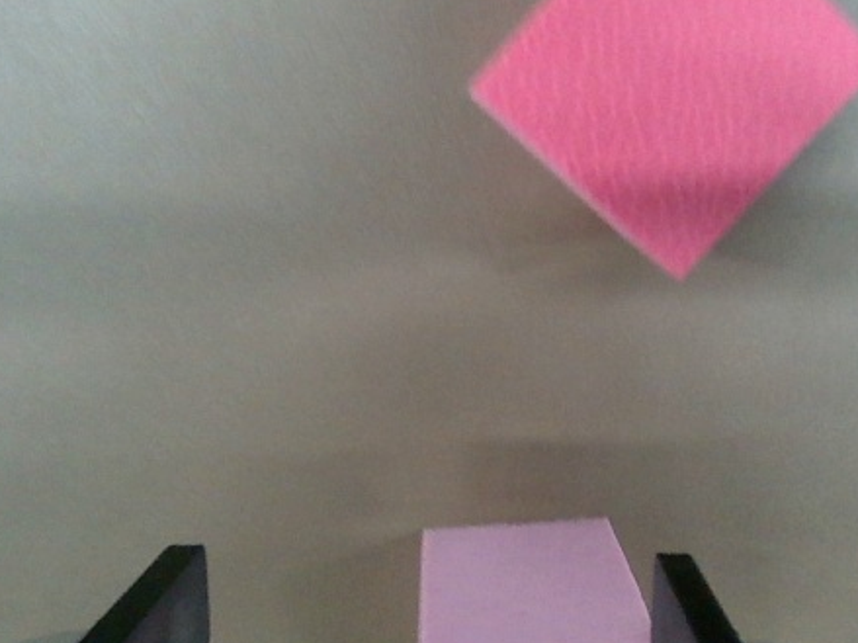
Straight-line distance, gripper fingertips to the red block at (679, 61)?
A: 12cm B: 8cm

A

Does the end effector have to travel left to line up with the light pink block at (534, 638)?
A: Yes B: No

B

Estimate the distance from the camera to the light pink block at (534, 638).
A: 36cm B: 18cm

B

